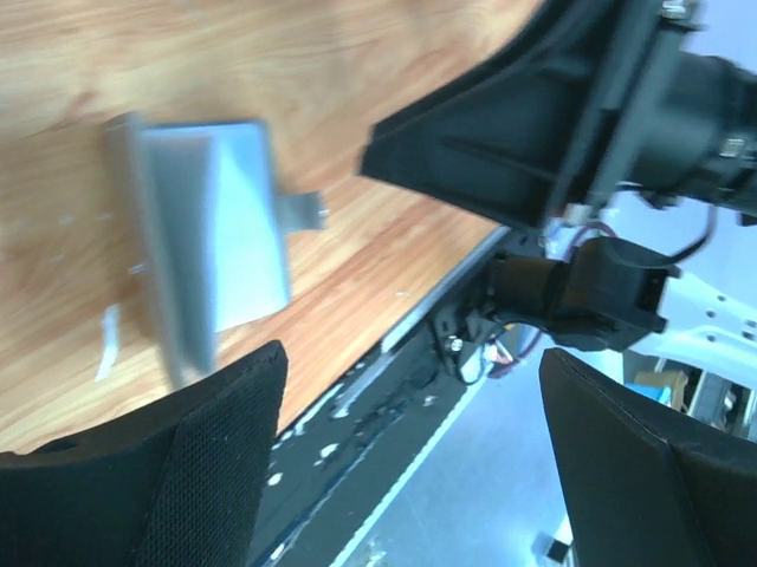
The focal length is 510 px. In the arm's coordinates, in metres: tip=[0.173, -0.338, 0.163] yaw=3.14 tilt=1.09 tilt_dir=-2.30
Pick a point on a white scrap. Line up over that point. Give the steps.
White scrap: pixel (109, 321)
Spot straight below the gripper: (216, 305)
Gap right in the image ~ -0.025 m
Gap up in the image ~ -0.010 m
Image right, in the arm's axes = (cos(yaw), sin(yaw)) = (cos(3.14), sin(3.14)) = (-1.000, 0.002)
Image up, in the arm's axes = (-sin(yaw), cos(yaw)) = (-0.002, -1.000)
Move = gap right * image right + gap up * image up = -0.025 * (-1.000, 0.002) + (-0.010) * (-0.002, -1.000) = (0.025, 0.010) m
New position = tip + move = (0.173, -0.338) + (0.025, 0.010) = (0.198, -0.328) m
Length of the move = sqrt(0.025**2 + 0.010**2) = 0.027 m
Lined up already (within 0.02 m)? 0.027 >= 0.02, so no
